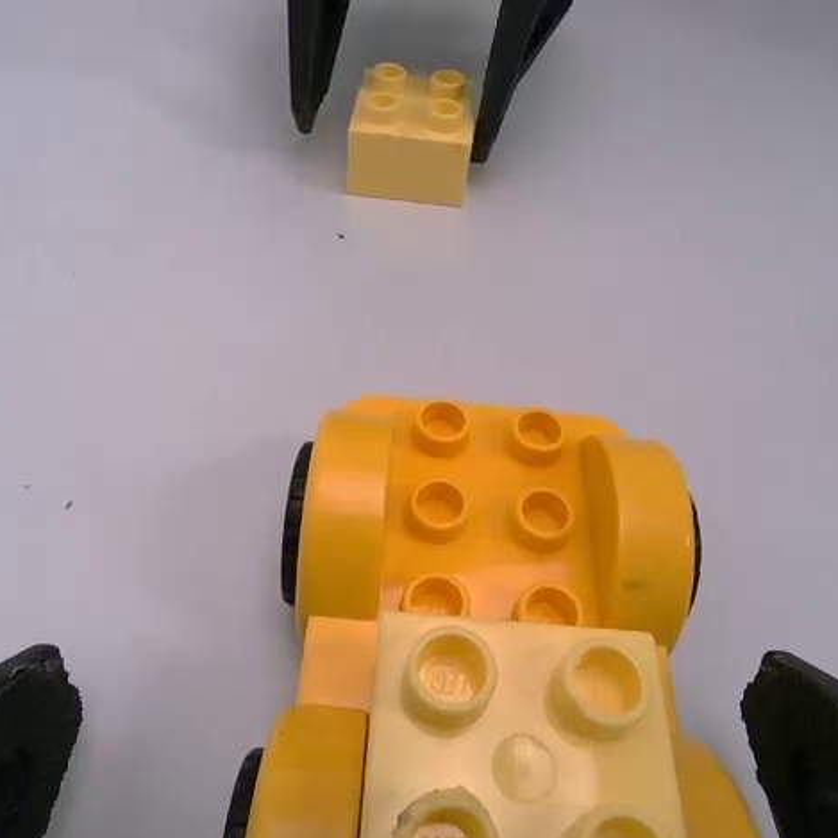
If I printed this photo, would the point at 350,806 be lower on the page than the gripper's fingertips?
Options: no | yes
yes
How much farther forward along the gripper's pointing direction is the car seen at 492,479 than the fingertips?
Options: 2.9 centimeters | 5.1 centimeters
2.9 centimeters
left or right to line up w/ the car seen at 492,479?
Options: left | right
right
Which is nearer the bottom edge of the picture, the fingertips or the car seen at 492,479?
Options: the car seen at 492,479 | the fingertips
the fingertips
